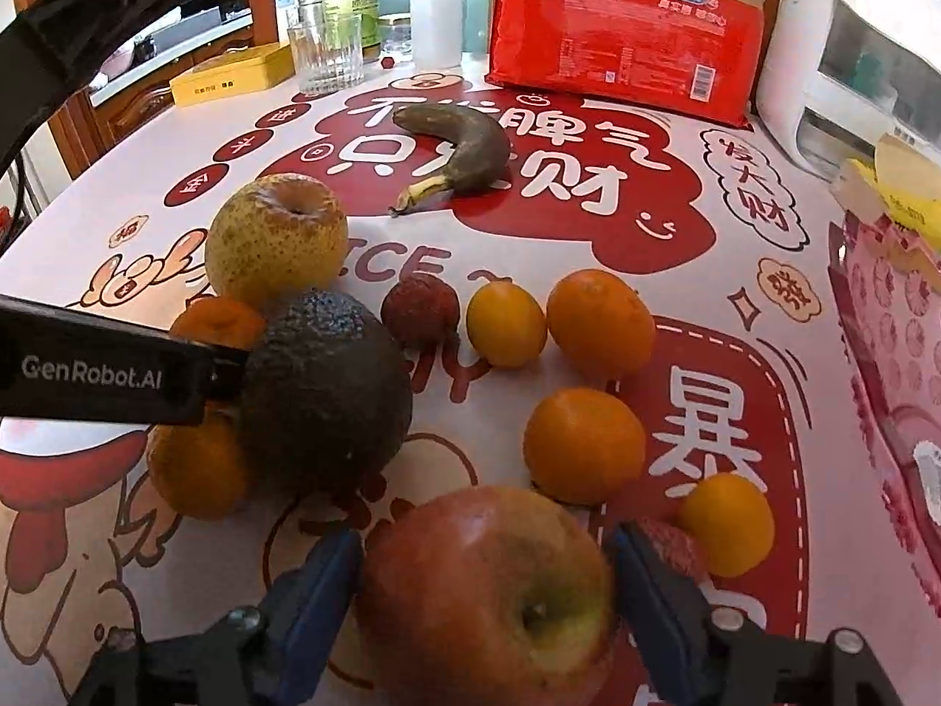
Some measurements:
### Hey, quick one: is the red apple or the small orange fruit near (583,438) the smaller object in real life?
small orange fruit

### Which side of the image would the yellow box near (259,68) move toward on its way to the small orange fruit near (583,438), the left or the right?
right

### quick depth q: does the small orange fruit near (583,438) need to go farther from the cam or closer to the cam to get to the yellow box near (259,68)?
farther

